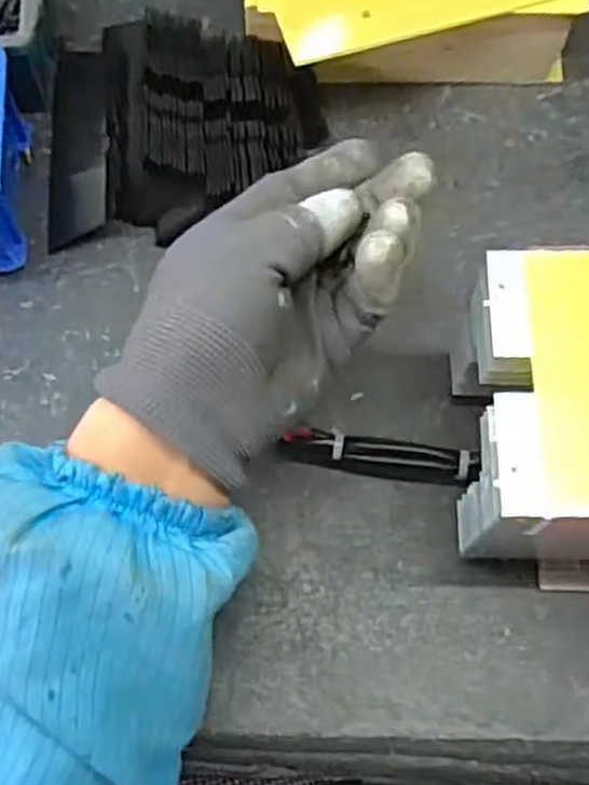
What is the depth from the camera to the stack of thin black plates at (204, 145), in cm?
41.3
